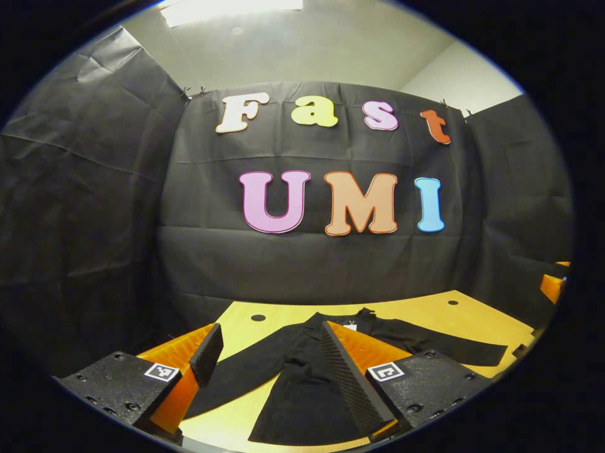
Query: How far is the surface at (x=358, y=234) from me, looking through this camera?
Result: 78.8 centimeters
Query: In terms of distance from the camera, does the surface at (x=247, y=372) exceed the surface at (x=387, y=142)?
Result: no
Query: Judge whether the surface at (x=169, y=162) lies more than 200 centimeters away from the camera.
Result: no
